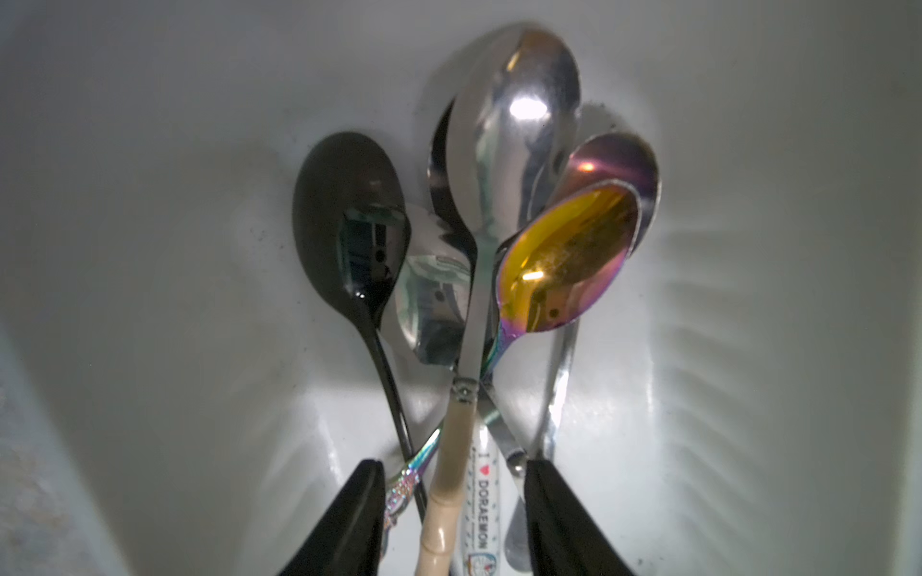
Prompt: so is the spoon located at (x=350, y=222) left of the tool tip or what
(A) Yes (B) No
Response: (A) Yes

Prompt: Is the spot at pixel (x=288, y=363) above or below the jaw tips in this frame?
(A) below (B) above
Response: (B) above

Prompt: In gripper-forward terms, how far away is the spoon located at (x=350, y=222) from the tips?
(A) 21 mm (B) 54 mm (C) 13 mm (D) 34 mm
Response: (D) 34 mm

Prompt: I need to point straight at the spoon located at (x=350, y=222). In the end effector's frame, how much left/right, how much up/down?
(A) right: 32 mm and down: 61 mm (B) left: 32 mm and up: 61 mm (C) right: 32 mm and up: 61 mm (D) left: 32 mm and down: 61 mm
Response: (B) left: 32 mm and up: 61 mm

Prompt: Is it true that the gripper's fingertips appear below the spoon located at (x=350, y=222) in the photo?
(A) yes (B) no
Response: (A) yes

